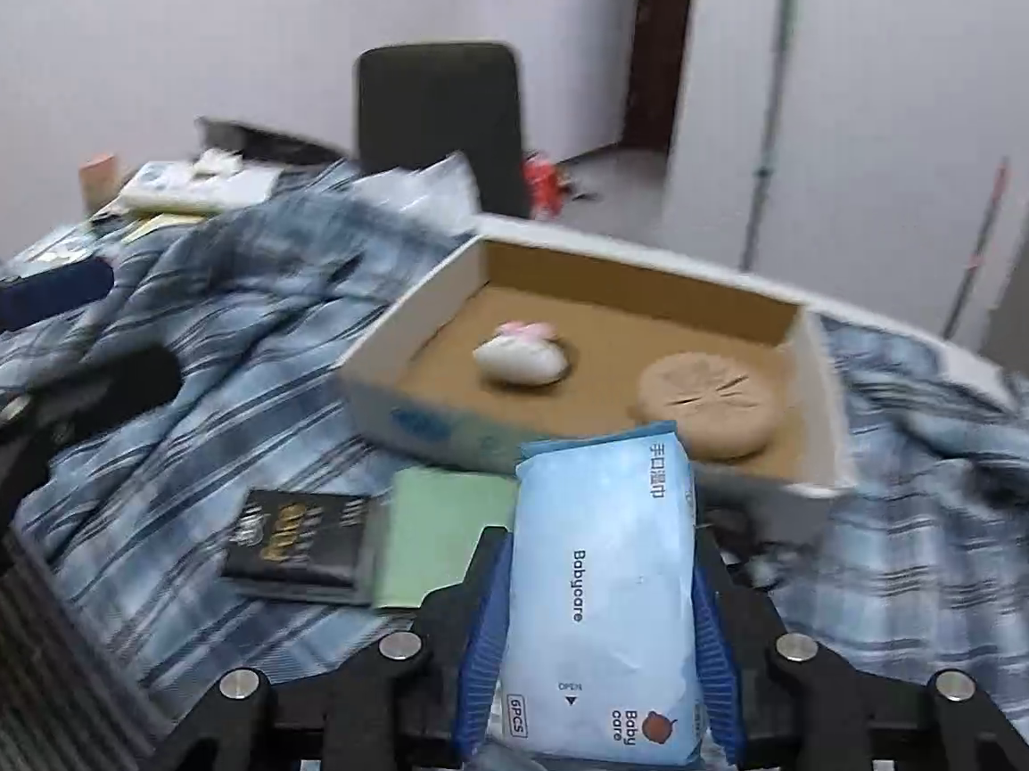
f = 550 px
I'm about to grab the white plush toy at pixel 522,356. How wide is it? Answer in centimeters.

About 5.2 centimeters

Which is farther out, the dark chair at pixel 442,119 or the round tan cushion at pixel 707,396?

The dark chair

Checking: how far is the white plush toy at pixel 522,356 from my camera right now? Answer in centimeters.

About 29.6 centimeters

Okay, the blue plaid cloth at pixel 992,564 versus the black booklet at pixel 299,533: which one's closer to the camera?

The black booklet

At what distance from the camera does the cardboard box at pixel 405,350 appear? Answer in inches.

About 12.1 inches

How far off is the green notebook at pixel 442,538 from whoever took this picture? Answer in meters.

About 0.213 meters

